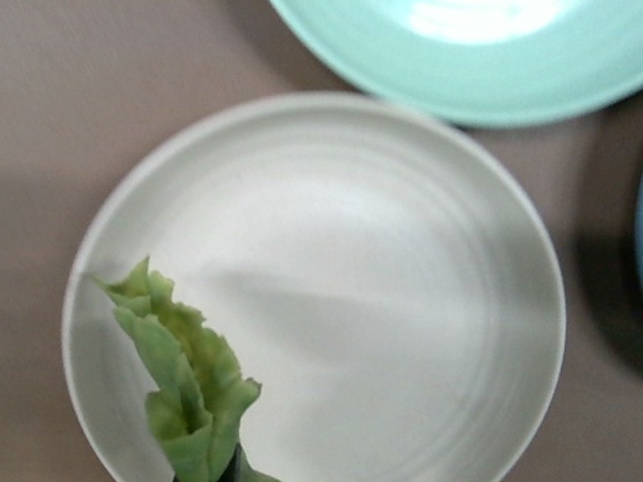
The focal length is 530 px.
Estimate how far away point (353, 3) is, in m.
0.182
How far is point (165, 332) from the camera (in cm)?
13.0
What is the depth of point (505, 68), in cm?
18.6
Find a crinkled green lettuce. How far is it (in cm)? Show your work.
Pixel: (200, 400)
Edges: (131, 271), (231, 456)
Apparent size = sqrt((231 - 131)^2 + (456 - 271)^2) = 210 px
Real size ≈ 5.5 cm
Depth = focal length * real size / apparent size = 530 * 5.5 / 210 = 13.9 cm
